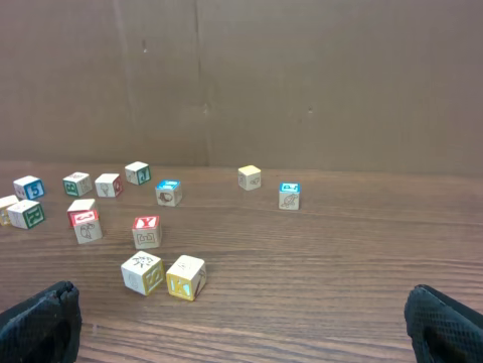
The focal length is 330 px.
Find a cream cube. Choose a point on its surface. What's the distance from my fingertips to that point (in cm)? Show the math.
Where the fingertips would meet: at (249, 300), depth ≈ 9.5 cm
Cream cube: at (143, 268), depth ≈ 33.5 cm
Ahead = object depth - fingertip depth = 33.5 - 9.5 = 24.0 cm
Right of the fingertips ≈ -11.0 cm
Down from the fingertips ≈ 5.6 cm
Distance = sqrt(ahead^2 + right^2 + down^2) = sqrt(24.0^2 + (-11.0)^2 + 5.6^2) = 27.0 cm
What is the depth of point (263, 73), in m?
0.563
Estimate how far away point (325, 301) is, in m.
0.329
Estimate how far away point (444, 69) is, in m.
0.524
